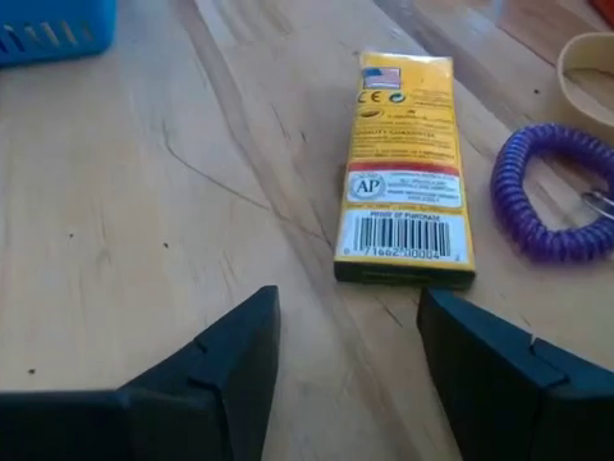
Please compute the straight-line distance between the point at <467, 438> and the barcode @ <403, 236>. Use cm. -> 4.5 centimeters
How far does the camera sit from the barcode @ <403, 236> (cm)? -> 9.9 centimeters
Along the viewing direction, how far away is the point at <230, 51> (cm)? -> 16.4 centimeters
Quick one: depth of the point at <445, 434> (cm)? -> 8.4 centimeters
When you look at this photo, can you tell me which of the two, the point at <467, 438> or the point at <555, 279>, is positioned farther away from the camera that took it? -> The point at <555, 279>
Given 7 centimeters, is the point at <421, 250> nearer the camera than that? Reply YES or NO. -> NO
